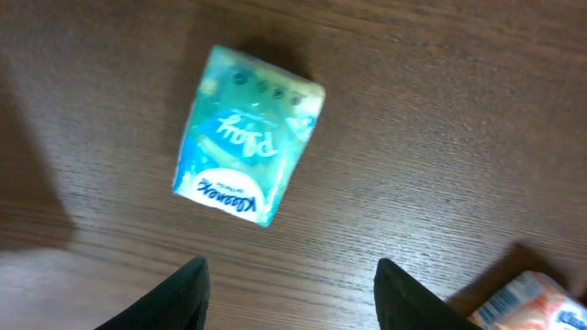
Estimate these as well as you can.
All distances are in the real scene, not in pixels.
distance from point column 450, row 174 to point column 133, row 181 is roughly 183 mm
As the crow flies, point column 238, row 137 to point column 410, row 156 is 97 mm.
Relative to the camera, point column 436, row 16 sits at a depth of 143 mm.
Straight-line distance, point column 496, row 283 to point column 436, row 16: 173 mm.
Point column 238, row 137 has a depth from the camera of 133 mm.
